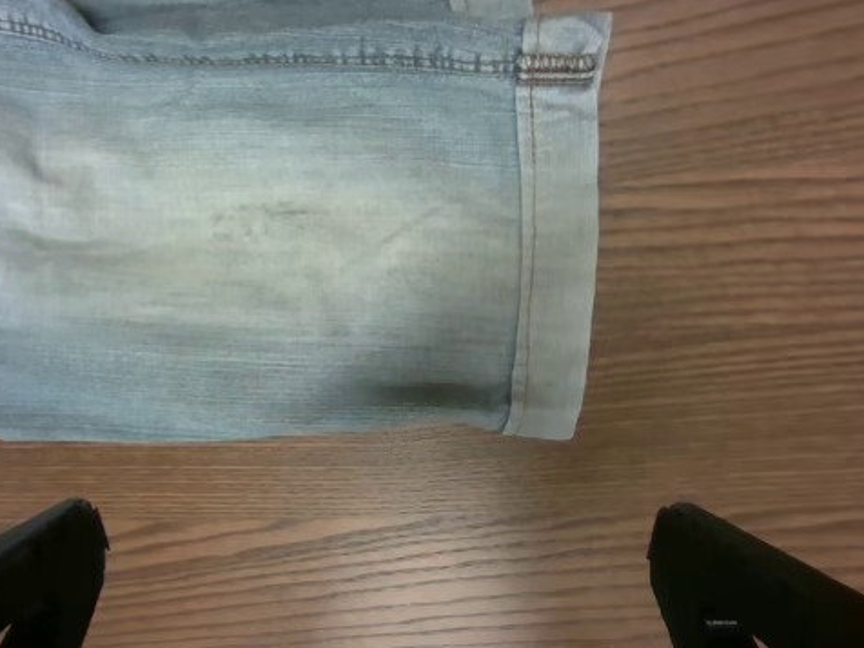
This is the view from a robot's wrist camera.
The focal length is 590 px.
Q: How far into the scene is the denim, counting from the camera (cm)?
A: 28.7
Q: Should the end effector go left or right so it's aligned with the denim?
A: left
